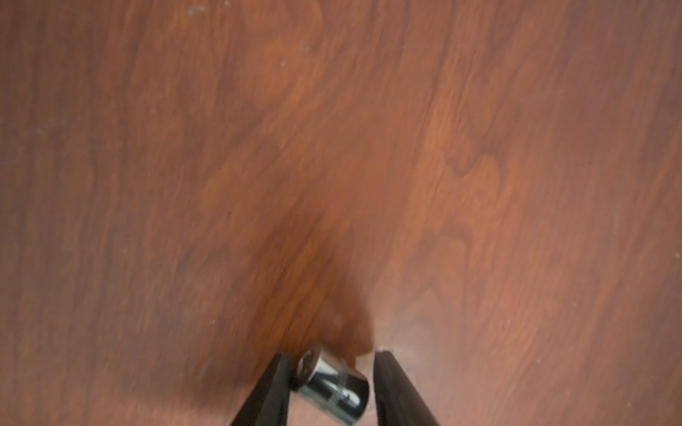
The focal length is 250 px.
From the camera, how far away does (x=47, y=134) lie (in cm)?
7.2

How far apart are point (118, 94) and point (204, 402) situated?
103mm

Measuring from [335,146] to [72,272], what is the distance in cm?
9.5

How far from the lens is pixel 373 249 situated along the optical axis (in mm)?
96

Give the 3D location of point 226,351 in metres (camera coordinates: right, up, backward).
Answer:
(-0.043, -0.048, -0.090)

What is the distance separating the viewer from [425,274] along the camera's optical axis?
0.101 m

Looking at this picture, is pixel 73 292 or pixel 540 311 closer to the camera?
pixel 73 292

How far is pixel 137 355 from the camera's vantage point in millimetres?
84

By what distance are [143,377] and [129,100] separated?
0.089 m

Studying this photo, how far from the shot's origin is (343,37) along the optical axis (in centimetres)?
8.4

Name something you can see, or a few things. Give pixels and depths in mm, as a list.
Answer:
- socket [333,387]: 82 mm
- counter [331,146]: 88 mm

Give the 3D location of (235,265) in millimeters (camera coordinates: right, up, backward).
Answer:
(-37, -18, -86)

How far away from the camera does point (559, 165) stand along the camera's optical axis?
10.7 cm

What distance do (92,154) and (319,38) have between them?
3.12 inches

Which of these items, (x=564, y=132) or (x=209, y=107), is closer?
(x=209, y=107)

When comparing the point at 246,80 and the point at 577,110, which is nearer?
the point at 246,80

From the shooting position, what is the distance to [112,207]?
77 millimetres

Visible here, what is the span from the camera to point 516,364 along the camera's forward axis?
0.117 metres
